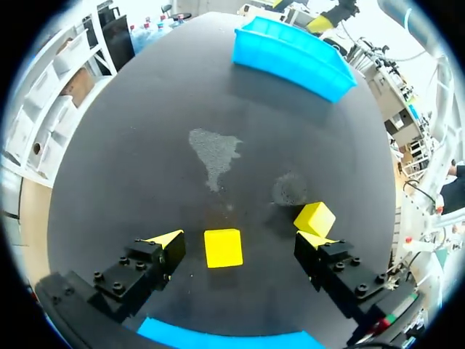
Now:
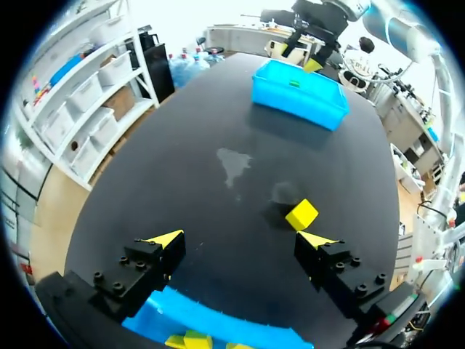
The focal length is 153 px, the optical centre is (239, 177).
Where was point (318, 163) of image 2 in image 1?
[323, 145]
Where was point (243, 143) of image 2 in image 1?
[225, 120]
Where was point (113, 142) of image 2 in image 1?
[74, 130]
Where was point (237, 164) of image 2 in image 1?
[221, 153]
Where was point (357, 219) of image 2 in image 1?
[362, 210]
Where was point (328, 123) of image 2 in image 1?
[330, 94]
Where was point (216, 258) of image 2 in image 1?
[215, 288]
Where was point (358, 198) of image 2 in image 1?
[363, 185]
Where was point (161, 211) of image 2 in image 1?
[129, 239]
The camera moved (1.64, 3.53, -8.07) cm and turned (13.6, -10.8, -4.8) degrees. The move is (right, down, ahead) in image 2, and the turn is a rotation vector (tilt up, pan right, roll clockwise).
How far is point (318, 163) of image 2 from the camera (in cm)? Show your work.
Match in image 1: (323, 145)
Lens distortion: too large to triangulate
Estimated depth ≈ 26.4 cm
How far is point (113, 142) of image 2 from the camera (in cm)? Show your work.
Match in image 1: (74, 130)
Lens distortion: too large to triangulate
Estimated depth ≈ 102.2 cm
